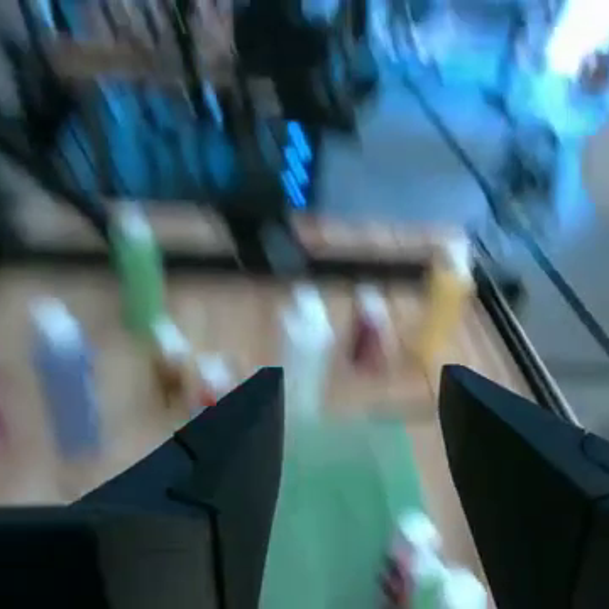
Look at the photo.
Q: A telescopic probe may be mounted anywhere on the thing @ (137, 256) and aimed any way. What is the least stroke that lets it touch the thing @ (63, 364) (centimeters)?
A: Roughly 15 cm
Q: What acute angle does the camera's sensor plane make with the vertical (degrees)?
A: Roughly 39°
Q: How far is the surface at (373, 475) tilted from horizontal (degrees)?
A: Roughly 1°
